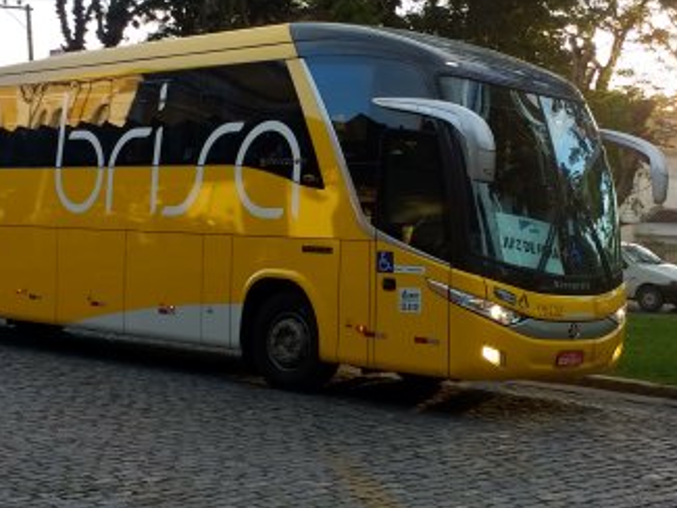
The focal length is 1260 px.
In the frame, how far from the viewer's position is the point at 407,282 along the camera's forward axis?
11627 millimetres

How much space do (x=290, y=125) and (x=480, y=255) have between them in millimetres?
2667

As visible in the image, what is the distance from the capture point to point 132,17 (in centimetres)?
3020

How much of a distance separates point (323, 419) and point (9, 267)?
6.85 metres

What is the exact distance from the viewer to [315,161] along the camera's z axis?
12.5 m

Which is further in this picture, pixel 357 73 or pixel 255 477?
pixel 357 73

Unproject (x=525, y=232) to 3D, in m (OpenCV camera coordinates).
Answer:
(1.70, -0.20, 11.44)

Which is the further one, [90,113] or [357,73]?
[90,113]

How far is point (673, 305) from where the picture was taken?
27168mm

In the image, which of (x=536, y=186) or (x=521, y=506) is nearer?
(x=521, y=506)

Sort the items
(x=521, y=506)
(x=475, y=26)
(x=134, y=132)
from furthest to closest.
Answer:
(x=475, y=26)
(x=134, y=132)
(x=521, y=506)

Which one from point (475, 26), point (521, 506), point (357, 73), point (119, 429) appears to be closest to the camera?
point (521, 506)

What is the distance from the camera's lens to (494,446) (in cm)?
991

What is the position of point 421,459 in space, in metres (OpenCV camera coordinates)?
(0.61, 1.49, 9.20)

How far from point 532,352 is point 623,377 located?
3306 mm

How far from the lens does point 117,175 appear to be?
48.8 feet

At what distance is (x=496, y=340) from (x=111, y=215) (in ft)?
18.6

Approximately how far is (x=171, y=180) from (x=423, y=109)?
4.04 metres

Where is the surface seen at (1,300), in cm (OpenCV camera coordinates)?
(-441, 61, 1657)

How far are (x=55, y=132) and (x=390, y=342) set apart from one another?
6.14 m

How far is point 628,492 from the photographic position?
811 centimetres

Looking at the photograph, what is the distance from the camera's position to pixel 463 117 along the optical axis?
1055cm

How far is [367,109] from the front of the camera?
1208cm
